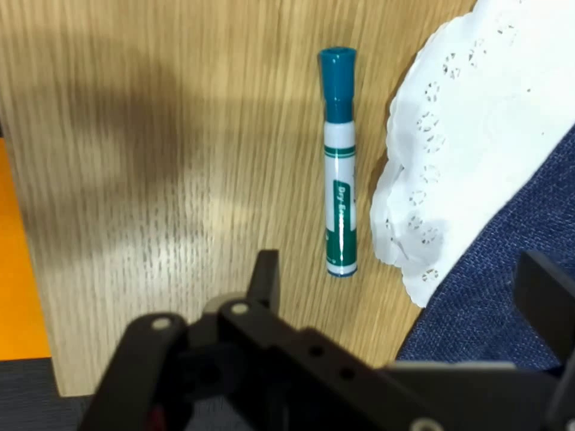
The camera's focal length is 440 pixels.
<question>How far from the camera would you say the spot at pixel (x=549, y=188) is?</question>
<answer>approx. 27.7 centimeters</answer>
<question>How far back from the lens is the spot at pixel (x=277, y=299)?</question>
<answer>approx. 14.5 centimeters</answer>
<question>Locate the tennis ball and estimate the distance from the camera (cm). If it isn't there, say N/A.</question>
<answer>N/A</answer>
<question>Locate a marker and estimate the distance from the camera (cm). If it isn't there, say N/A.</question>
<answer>(x=339, y=179), 23.0 centimeters</answer>
